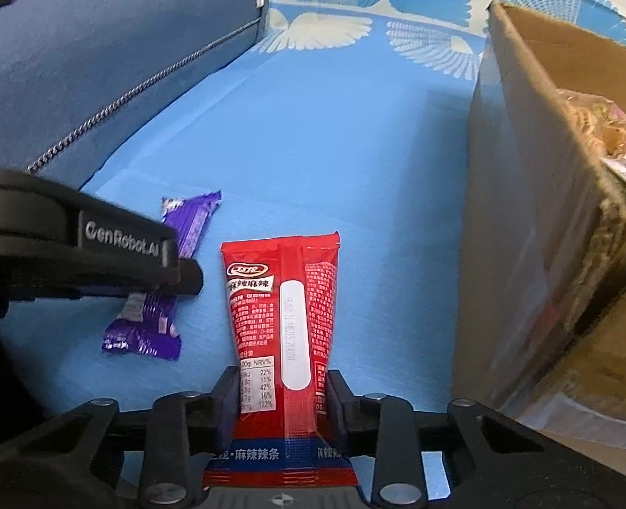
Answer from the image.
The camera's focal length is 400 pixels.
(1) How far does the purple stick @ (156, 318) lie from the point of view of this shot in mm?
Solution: It's about 178 mm away.
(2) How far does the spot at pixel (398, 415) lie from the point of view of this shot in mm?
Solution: It's about 82 mm away.
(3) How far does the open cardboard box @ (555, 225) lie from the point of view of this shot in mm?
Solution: It's about 93 mm away.
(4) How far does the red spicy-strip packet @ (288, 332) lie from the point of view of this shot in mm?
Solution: It's about 148 mm away.
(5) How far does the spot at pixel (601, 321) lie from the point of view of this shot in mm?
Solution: It's about 74 mm away.
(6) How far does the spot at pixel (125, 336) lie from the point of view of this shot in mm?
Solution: It's about 174 mm away.
